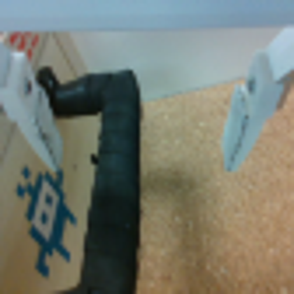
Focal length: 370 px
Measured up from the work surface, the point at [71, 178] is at 90 mm.
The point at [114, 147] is 156 mm above the work surface.
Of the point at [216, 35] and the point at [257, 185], the point at [257, 185] is lower.
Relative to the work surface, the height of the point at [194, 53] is 42 mm.
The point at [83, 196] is 65 mm above the work surface.
